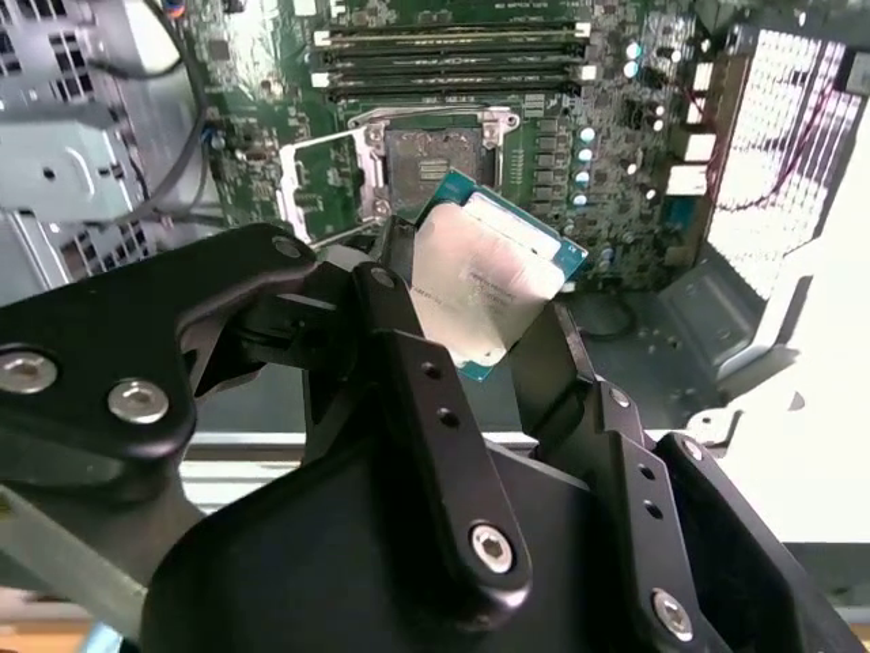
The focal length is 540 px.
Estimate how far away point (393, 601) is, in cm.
6.1
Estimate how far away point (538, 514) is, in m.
0.083
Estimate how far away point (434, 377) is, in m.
0.092
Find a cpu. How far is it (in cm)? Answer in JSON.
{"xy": [485, 270], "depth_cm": 15.2}
